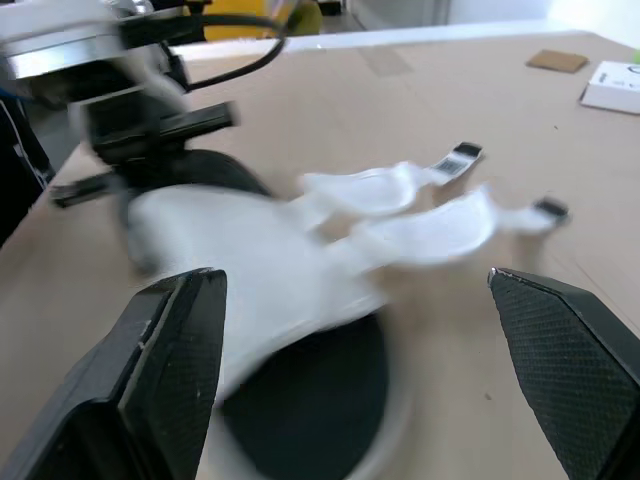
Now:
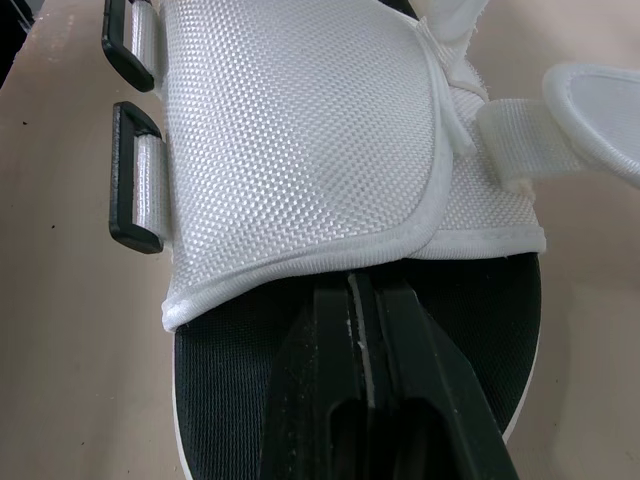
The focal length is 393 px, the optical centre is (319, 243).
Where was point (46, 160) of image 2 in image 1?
[22, 312]
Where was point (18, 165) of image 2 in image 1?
[0, 315]
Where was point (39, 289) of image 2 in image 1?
out of view
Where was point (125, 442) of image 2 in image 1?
out of view
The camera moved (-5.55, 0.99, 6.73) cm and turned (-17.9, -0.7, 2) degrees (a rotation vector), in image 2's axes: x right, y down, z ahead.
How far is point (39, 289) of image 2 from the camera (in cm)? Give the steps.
Same point in image 1: out of view, so can't triangulate
Estimated depth: about 13.2 cm
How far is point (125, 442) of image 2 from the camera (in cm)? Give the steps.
Same point in image 1: out of view, so can't triangulate
Estimated depth: about 10.5 cm
